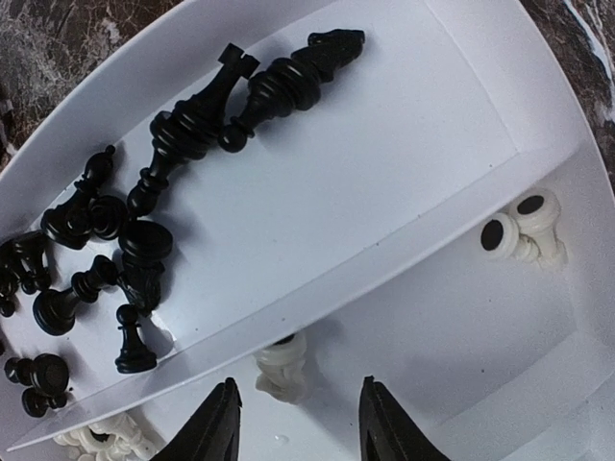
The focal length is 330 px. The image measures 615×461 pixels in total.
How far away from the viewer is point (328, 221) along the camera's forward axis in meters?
0.100

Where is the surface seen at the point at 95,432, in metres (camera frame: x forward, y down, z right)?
(0.100, 0.083, -0.084)

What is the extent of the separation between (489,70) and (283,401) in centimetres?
12.8

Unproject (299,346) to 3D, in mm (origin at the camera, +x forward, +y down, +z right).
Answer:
(94, 34, 0)

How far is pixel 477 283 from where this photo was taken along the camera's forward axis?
100 mm

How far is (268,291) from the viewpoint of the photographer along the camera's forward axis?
0.342 ft

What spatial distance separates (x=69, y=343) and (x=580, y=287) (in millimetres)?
212

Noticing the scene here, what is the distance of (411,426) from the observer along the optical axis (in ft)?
0.217

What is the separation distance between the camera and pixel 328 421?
110mm

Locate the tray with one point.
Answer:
(404,240)

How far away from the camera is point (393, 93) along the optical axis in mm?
94

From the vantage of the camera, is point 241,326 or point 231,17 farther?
point 241,326

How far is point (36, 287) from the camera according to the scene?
10.4 centimetres

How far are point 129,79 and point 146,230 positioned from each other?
4.7 cm

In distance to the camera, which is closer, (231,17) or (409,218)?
(231,17)

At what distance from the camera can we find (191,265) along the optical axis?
4.11 inches

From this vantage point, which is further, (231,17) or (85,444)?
(85,444)

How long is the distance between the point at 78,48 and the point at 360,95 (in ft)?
0.377
